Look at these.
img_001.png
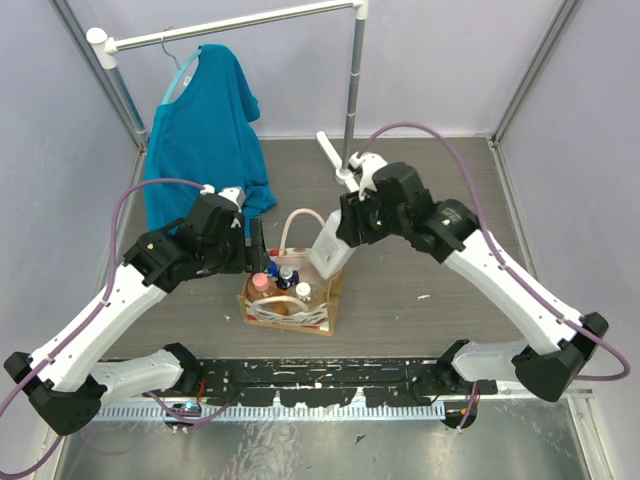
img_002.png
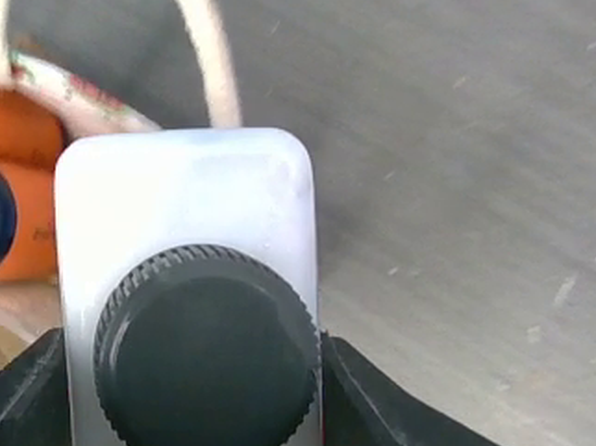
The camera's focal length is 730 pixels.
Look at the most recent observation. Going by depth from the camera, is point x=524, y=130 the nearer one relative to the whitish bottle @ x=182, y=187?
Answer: no
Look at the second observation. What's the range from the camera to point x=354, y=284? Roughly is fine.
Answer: roughly 40 cm
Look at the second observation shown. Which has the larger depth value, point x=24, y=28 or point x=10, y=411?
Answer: point x=24, y=28
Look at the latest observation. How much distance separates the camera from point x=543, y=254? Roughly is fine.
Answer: roughly 39 cm
